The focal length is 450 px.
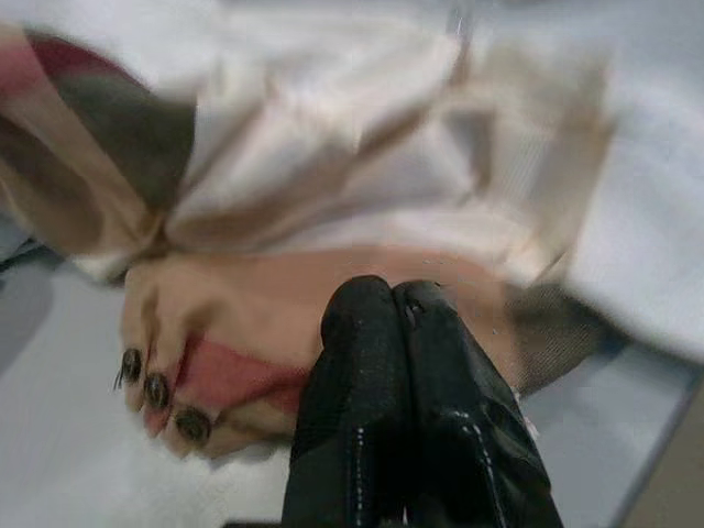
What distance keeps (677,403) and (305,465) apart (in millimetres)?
99

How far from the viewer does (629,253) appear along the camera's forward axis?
11.5 cm

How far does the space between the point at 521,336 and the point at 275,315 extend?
0.222 ft

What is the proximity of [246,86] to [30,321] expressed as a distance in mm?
133

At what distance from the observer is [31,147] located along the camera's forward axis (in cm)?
13.9

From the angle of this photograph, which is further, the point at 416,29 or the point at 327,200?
the point at 416,29

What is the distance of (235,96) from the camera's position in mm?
151

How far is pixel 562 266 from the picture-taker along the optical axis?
11.9cm

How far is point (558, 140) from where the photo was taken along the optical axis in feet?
0.435

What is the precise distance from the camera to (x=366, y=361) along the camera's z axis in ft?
0.218

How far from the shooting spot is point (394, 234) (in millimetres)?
144

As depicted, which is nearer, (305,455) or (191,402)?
(305,455)

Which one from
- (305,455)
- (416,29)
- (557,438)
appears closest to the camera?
(305,455)

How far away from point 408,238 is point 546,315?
47 mm

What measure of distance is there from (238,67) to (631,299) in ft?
0.476

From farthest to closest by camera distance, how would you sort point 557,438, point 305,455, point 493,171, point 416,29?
point 416,29
point 493,171
point 557,438
point 305,455

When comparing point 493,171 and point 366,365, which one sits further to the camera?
point 493,171

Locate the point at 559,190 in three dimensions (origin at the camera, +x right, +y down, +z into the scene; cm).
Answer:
(6.1, -2.2, 13.1)

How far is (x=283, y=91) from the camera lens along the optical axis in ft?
0.555

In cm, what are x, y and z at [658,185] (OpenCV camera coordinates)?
(7.8, -2.1, 11.4)

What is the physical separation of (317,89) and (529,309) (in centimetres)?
12.2

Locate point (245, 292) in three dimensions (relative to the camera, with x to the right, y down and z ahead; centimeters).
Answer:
(-3.3, 0.8, 13.9)

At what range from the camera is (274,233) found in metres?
0.152
